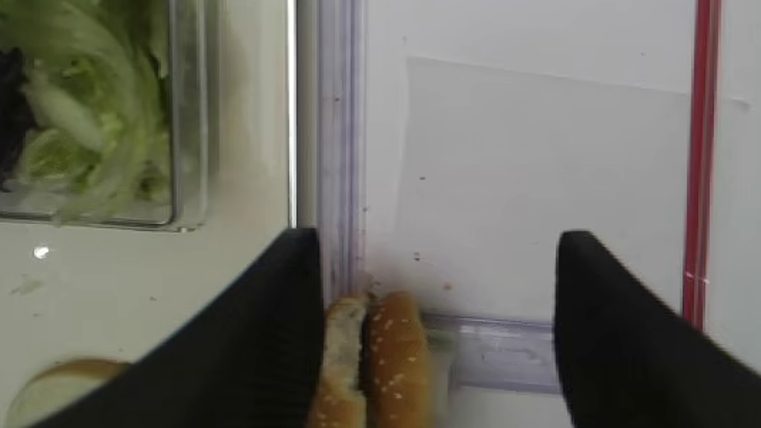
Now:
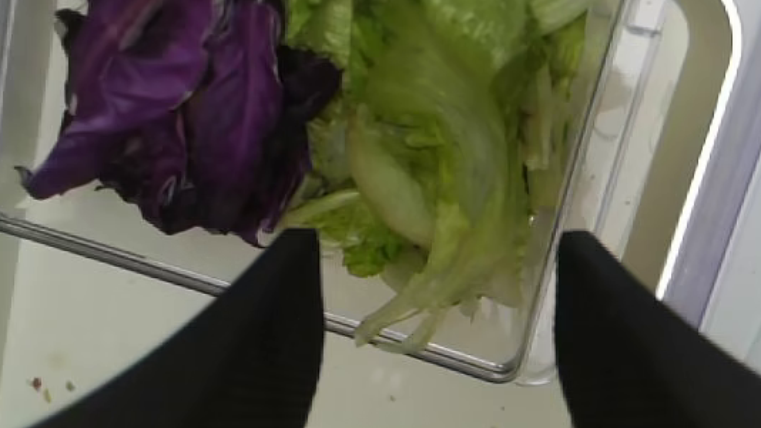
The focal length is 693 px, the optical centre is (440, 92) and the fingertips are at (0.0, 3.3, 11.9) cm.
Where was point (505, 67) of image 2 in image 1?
[102, 2]
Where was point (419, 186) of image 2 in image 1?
[85, 106]
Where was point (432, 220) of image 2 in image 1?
[100, 129]
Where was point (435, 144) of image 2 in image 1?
[82, 71]
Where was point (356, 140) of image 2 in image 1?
[35, 84]
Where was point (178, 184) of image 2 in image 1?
out of view
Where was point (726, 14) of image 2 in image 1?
out of view
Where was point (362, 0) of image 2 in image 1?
out of view
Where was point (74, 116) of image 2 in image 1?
out of view
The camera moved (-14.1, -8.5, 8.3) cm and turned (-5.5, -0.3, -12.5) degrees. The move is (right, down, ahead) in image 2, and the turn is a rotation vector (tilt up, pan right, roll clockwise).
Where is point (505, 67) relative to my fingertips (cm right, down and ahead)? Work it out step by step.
Same point in image 1: (102, 2)
Lens distortion: small
With the camera's turn undone = (102, 2) rotated by (5.5, 0.3, 12.5) degrees = (134, -139)
Parallax in x = 134 - 505 = -371 px
Pixels from centre = 134 - 440 = -306 px
Depth = (focal length · move right - pixels from centre · move ahead) / parallax = (693 · (-14.1) - (-306) · 8.3) / (-371) = (-9771.3 - (-2539.8)) / (-371) = -7231.5 / (-371) = 19.5 cm
Right of the camera = (x - centre x) · depth / focal length = (505 - 440) · 19.5 / 693 = 1.8 cm
Down from the camera = (y - centre y) · depth / focal length = (67 - 92) · 19.5 / 693 = -0.7 cm
Offset = (right, down, depth) - fingertips = (1.8, -0.7, 19.5) - (0.0, 3.3, 11.9) = (1.8, -4.0, 7.6) cm
Would closing now pinch that exact spot? no
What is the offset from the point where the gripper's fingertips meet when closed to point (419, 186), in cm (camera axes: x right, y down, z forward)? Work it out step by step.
Same point in image 1: (85, 106)
Lens distortion: small
With the camera's turn undone = (85, 106) rotated by (5.5, 0.3, 12.5) degrees = (99, -37)
Parallax in x = 99 - 419 = -320 px
Pixels from centre = 99 - 440 = -341 px
Depth = (focal length · move right - pixels from centre · move ahead) / parallax = (693 · (-14.1) - (-341) · 8.3) / (-320) = (-9771.3 - (-2830.3)) / (-320) = -6941 / (-320) = 21.7 cm
Right of the camera = (x - centre x) · depth / focal length = (419 - 440) · 21.7 / 693 = -0.7 cm
Down from the camera = (y - centre y) · depth / focal length = (186 - 92) · 21.7 / 693 = 2.9 cm
Offset = (right, down, depth) - fingertips = (-0.7, 2.9, 21.7) - (0.0, 3.3, 11.9) = (-0.7, -0.4, 9.8) cm
Would closing now pinch that exact spot? no
